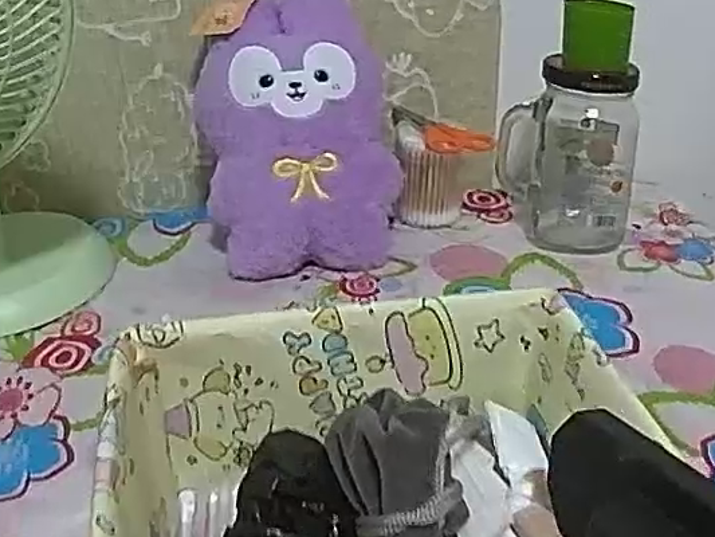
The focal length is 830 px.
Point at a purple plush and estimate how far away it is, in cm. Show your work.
Pixel: (298, 136)
Edge pixels: (206, 143), (383, 120)
Span in the image = √((383 − 206)² + (143 − 120)²) = 178 px
True span ≈ 12.7 cm
Distance from the camera = focal length × true span ÷ span in the image = 830 × 12.7 ÷ 178 = 59.2 cm
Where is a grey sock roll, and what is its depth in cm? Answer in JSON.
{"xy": [399, 471], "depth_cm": 27.4}
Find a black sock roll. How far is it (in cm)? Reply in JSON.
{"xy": [285, 505], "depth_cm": 29.6}
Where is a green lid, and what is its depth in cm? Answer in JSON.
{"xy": [598, 36], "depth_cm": 53.9}
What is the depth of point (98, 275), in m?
0.572
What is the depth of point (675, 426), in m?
0.433
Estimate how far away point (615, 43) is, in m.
0.541
